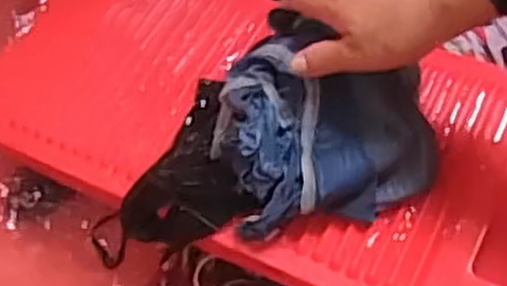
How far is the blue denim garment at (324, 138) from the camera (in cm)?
55.3
